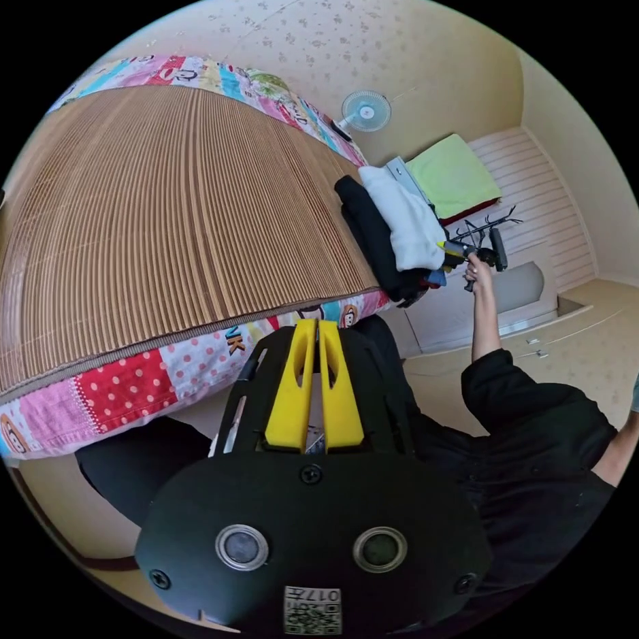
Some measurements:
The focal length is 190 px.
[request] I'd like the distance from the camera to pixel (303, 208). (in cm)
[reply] 45 cm
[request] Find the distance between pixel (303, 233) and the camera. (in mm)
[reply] 420 mm
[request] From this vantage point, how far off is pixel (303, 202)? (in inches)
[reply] 18 in
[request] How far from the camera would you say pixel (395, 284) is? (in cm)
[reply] 58 cm
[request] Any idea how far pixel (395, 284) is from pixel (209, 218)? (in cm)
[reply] 54 cm
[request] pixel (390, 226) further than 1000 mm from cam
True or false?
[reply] false
